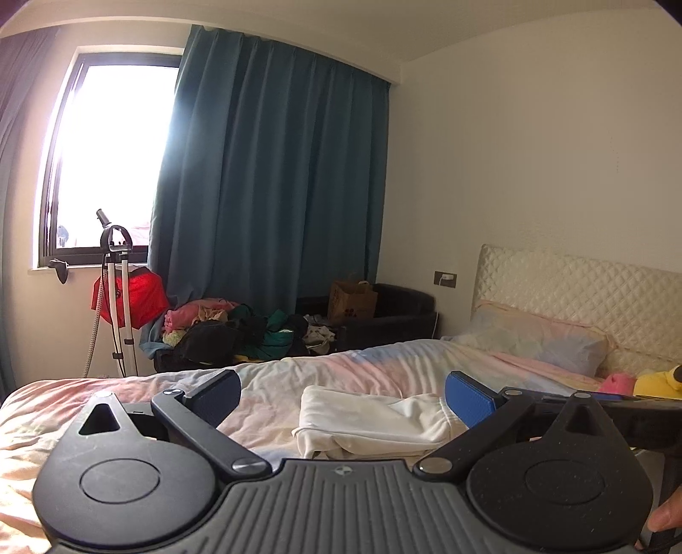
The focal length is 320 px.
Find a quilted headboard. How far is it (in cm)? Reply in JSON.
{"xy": [597, 290], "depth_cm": 102.6}
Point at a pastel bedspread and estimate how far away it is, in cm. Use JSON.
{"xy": [341, 371], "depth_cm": 98.0}
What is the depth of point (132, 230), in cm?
160.5
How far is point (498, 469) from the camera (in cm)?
5.5
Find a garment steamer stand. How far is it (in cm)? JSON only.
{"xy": [115, 294], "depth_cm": 108.2}
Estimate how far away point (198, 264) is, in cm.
168.9
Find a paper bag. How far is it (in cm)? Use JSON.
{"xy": [352, 301], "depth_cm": 199.3}
